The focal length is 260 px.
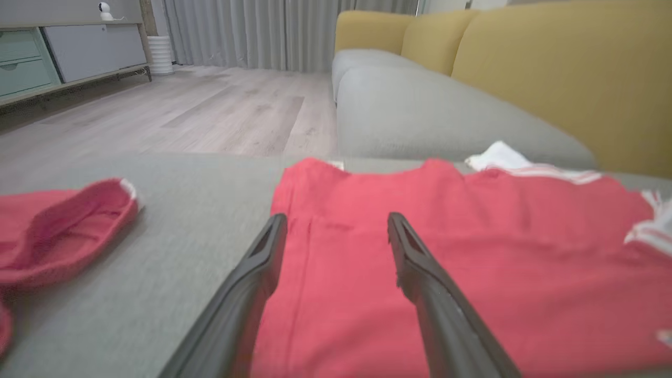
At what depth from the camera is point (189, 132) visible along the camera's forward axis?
4.454 feet

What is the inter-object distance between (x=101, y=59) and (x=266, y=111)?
1258mm

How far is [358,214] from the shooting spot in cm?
22.8

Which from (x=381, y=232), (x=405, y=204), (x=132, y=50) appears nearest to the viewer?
(x=381, y=232)

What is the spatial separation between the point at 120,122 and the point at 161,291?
1.754 m

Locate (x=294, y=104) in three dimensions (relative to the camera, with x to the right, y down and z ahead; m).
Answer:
(-0.311, -0.714, 1.908)

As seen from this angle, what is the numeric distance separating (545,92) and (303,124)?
1.181 meters

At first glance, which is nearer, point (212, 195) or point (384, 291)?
point (384, 291)

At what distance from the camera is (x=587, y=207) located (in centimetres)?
25.2

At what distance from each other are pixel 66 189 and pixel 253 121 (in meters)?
1.423

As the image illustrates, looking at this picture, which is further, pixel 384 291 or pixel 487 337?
pixel 384 291

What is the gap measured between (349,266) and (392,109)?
0.558 meters

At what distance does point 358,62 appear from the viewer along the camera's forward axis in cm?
146.8

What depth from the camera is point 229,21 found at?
117.05 inches

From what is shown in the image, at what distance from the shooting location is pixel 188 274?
0.558 feet

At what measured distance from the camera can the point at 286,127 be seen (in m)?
1.511

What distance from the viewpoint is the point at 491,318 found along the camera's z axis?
0.467ft

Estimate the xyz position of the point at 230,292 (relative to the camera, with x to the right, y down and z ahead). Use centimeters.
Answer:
(-2.8, 2.5, 6.8)

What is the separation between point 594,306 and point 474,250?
0.072m

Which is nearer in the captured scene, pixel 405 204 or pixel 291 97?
pixel 405 204

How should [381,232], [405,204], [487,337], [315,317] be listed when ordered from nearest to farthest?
1. [487,337]
2. [315,317]
3. [381,232]
4. [405,204]

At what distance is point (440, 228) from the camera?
20.6 cm

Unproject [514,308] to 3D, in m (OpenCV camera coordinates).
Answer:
(0.103, 0.063, 0.146)
